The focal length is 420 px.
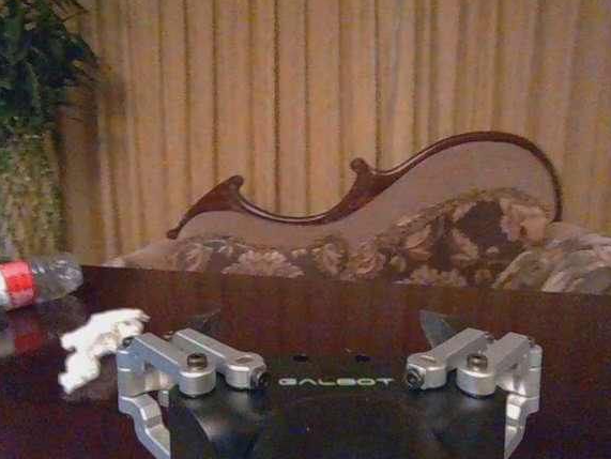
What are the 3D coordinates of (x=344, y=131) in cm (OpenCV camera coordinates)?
(21.2, -54.2, 229.3)

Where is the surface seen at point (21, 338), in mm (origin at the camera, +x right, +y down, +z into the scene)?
(-321, 124, 469)

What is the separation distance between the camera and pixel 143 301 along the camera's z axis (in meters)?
0.57

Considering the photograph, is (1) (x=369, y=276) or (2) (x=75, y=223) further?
(2) (x=75, y=223)

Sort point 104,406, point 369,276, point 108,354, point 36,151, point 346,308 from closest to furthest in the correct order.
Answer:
point 104,406
point 108,354
point 346,308
point 369,276
point 36,151

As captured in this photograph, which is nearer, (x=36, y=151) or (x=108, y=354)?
(x=108, y=354)

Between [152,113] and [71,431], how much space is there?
2424 mm

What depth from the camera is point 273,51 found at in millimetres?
2274

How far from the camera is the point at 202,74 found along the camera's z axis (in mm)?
2369

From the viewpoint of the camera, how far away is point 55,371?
400 mm

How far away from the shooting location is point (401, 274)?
1506 mm

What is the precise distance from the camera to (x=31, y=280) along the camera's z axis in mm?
550

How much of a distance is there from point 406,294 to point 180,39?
89.65 inches

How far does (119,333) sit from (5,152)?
1.96m

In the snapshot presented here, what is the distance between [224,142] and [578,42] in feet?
6.23

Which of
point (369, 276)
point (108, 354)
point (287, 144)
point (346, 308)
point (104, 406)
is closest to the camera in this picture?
point (104, 406)

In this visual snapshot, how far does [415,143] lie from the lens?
2.22 m

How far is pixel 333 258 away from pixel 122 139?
5.404ft

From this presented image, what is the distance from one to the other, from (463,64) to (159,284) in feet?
6.70

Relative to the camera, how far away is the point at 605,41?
6.579 ft

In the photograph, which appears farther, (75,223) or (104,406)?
(75,223)

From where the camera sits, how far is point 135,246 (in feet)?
8.59

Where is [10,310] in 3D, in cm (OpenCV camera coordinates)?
(-39.0, 10.8, 54.5)
